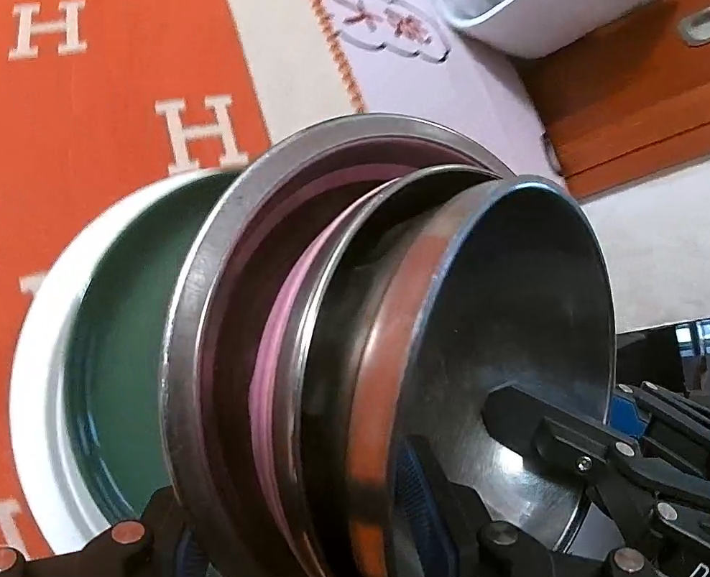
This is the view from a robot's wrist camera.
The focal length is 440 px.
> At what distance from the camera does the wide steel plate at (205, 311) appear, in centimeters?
8.2 centimeters
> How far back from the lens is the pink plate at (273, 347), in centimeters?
8.5 centimeters
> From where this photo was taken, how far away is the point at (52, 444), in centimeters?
12.5 centimeters
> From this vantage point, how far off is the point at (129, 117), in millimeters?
192 millimeters
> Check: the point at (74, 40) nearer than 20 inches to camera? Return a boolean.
true
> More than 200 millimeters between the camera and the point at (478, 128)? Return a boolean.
true
